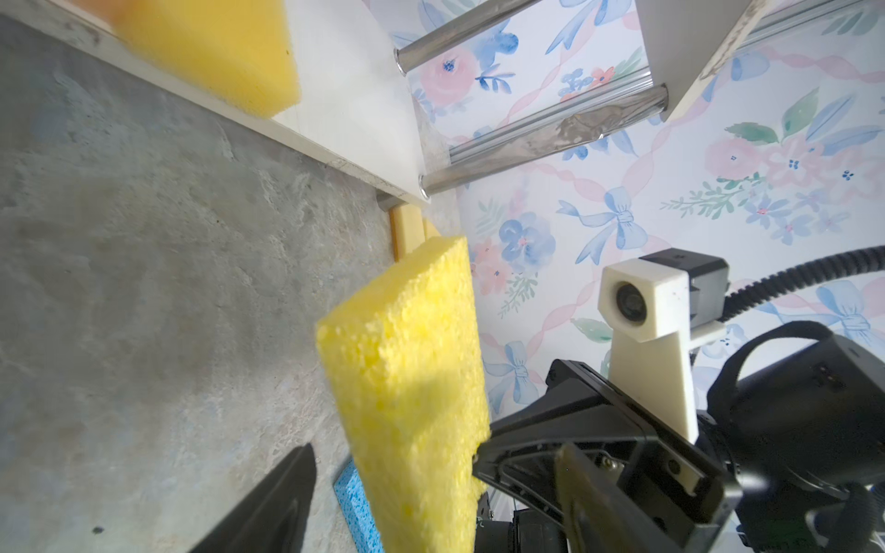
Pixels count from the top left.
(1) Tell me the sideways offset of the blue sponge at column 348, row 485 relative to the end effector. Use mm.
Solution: 68 mm left
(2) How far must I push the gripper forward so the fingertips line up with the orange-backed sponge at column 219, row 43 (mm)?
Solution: 103 mm
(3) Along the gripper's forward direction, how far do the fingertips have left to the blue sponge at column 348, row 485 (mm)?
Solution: 97 mm
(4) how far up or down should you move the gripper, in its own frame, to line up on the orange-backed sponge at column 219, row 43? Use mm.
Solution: 115 mm up
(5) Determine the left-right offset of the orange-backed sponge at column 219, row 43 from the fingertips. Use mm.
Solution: 91 mm left
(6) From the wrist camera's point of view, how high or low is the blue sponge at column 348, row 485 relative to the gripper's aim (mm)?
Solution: 162 mm down
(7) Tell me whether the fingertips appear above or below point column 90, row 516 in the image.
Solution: above
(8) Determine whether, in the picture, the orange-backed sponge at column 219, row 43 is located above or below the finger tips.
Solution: above
